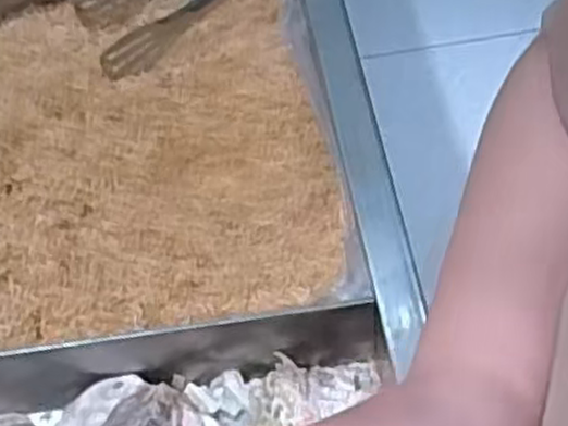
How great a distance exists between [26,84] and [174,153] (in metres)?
0.145

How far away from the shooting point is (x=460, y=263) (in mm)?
371

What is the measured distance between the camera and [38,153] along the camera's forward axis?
638 millimetres

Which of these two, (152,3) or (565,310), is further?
(152,3)

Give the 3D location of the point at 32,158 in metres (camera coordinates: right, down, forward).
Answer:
(-0.198, -0.043, 0.633)

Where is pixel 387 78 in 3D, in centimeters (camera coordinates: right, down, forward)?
(22.4, -29.3, 179.5)

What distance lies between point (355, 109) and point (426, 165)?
1157mm

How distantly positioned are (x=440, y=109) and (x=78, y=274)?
1344 mm

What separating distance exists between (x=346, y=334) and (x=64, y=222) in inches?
8.95

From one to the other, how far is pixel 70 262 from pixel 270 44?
0.252m

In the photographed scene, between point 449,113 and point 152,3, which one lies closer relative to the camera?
point 152,3

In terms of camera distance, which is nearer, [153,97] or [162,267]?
[162,267]

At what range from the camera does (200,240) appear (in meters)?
0.611

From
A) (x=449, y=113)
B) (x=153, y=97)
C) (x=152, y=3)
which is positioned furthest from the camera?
(x=449, y=113)

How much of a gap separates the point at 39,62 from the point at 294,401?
1.203ft

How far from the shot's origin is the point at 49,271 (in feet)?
1.938

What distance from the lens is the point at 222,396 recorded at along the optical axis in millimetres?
574

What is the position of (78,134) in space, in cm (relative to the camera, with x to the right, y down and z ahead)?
(-16.4, -6.3, 64.4)

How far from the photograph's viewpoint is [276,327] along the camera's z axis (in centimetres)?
59.4

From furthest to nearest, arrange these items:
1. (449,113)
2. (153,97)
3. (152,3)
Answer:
(449,113)
(152,3)
(153,97)

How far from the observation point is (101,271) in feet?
1.959

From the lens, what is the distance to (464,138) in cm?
179.9

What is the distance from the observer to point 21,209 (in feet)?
2.018
